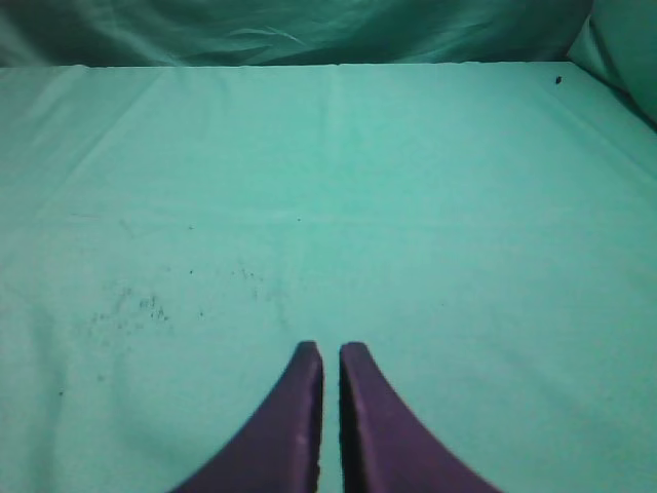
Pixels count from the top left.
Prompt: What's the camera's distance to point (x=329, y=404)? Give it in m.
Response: 0.268 meters.

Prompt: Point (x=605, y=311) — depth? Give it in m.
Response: 0.312 meters.

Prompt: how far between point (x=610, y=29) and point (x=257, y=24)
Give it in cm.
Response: 43.3 centimeters.

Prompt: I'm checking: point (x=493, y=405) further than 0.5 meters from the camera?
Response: No.

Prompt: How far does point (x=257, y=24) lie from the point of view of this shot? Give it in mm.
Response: 686 millimeters.

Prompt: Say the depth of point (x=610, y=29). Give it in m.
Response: 0.572 meters.

